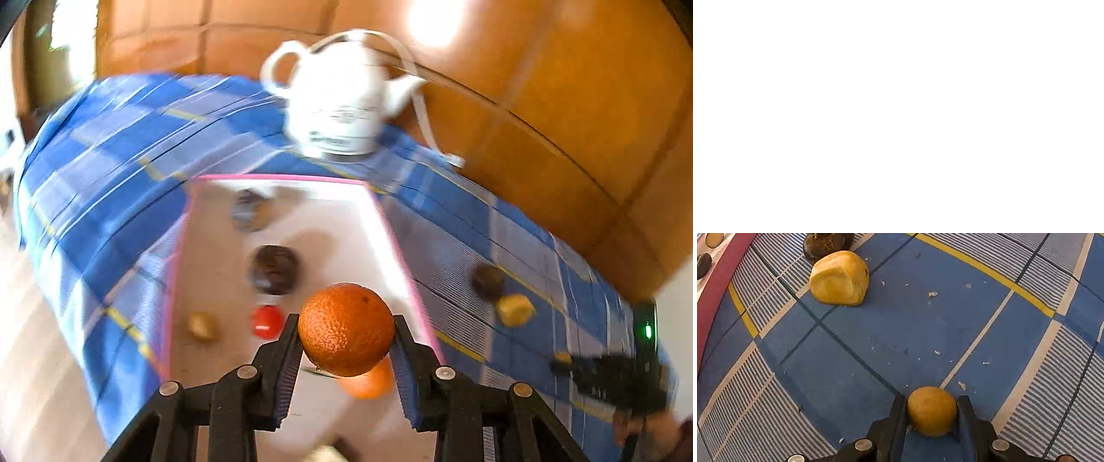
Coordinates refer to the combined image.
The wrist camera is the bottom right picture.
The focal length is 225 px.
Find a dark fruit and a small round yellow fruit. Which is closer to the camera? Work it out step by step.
Dark fruit: at (828, 239), depth ≈ 15.1 cm
Small round yellow fruit: at (932, 412), depth ≈ 10.7 cm
Compare the depths: 10.7 < 15.1
Answer: small round yellow fruit
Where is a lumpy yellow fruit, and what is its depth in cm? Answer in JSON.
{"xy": [839, 277], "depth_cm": 13.6}
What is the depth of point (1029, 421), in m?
0.118
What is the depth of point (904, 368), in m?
0.133
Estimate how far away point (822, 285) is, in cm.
14.2
